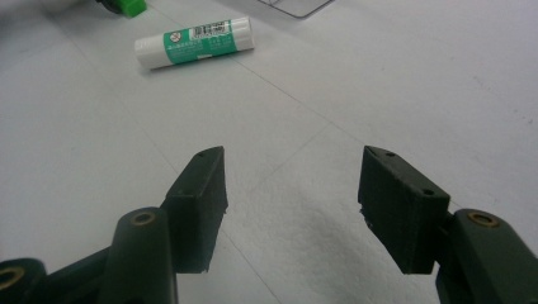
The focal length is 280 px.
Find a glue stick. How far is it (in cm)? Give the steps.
Pixel: (218, 38)
Edge pixels: (136, 55), (250, 32)
Size in pixels = √((250 − 136)² + (55 − 32)²) = 116 px
True size ≈ 9.6 cm
Depth = focal length × true size ÷ size in pixels = 280 × 9.6 ÷ 116 = 23.2 cm
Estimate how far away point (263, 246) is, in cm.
14.0
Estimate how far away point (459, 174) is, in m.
0.144
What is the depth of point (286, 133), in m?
0.178
